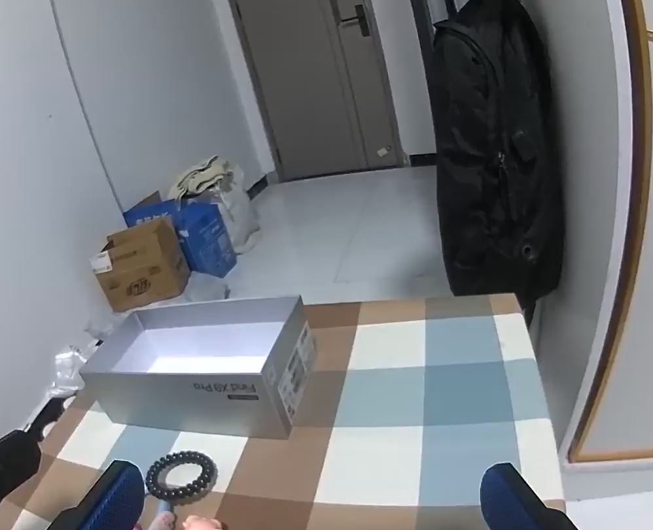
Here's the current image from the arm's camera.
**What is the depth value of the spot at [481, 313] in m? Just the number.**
0.346

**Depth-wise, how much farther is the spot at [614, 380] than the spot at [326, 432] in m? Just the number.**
0.120

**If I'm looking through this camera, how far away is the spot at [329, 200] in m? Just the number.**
2.152

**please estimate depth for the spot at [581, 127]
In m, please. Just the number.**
0.358

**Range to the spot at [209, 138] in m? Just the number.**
2.068

